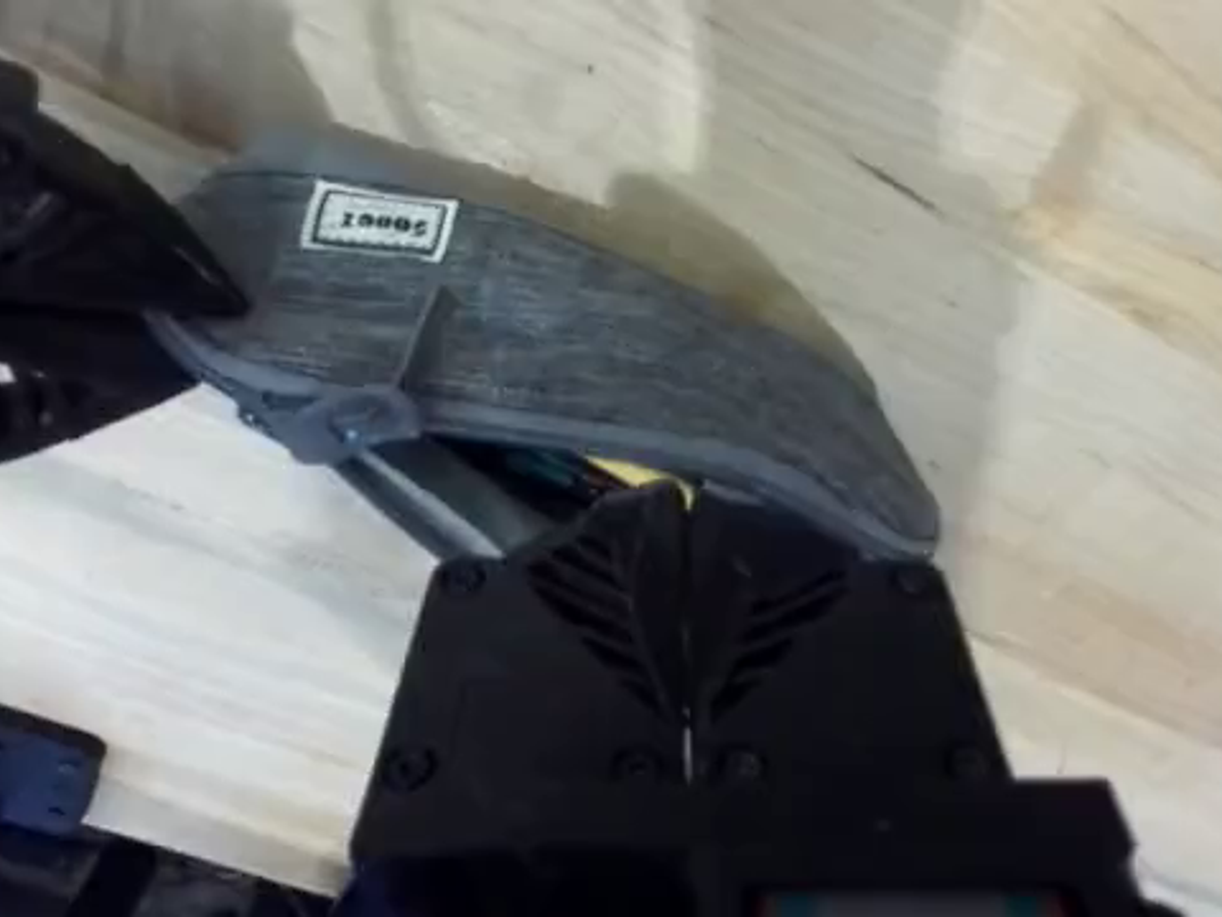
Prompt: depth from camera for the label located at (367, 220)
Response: around 24.0 cm

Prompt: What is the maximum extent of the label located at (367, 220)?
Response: around 3.6 cm

